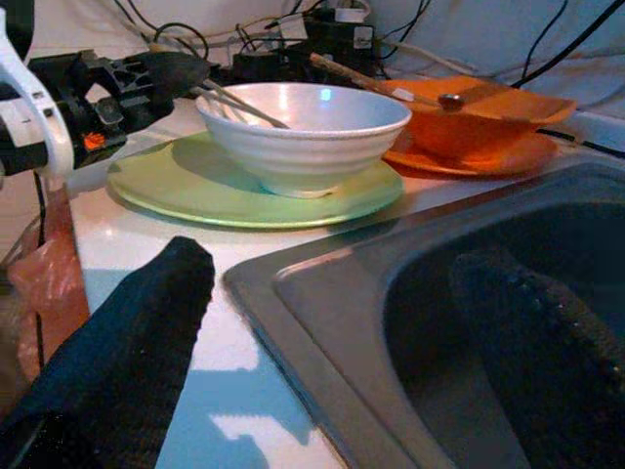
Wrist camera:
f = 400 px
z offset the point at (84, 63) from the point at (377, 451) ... 10 cm
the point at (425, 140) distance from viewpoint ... 38 cm
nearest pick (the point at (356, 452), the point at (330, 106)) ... the point at (356, 452)
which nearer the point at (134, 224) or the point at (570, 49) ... the point at (134, 224)
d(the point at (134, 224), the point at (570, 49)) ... 45 cm
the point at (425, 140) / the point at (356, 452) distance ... 31 cm
